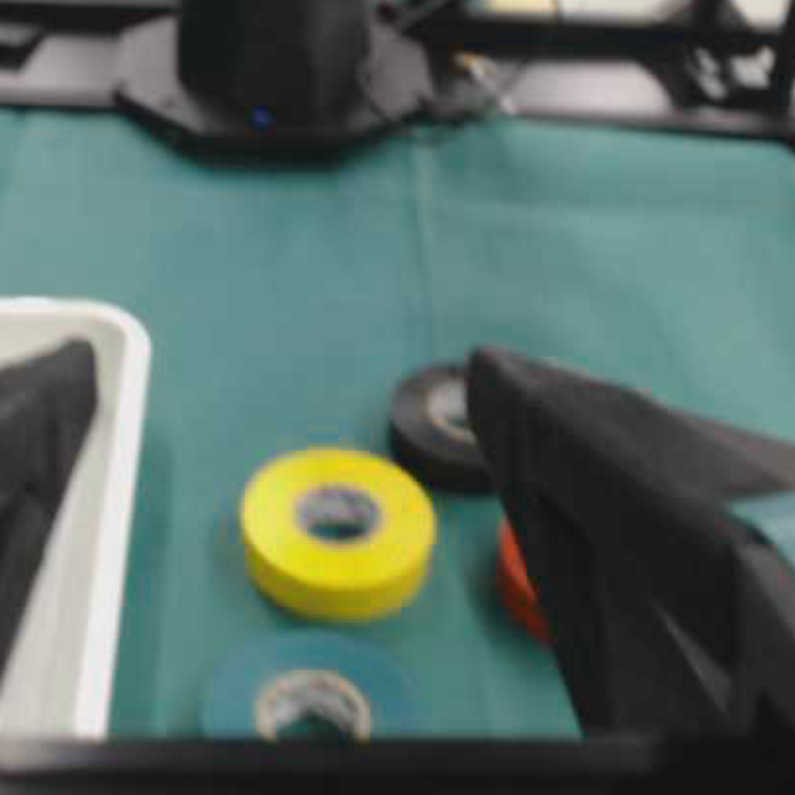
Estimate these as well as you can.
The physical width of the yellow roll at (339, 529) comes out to 2.9 inches.
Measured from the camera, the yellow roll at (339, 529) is 19.8 inches away.
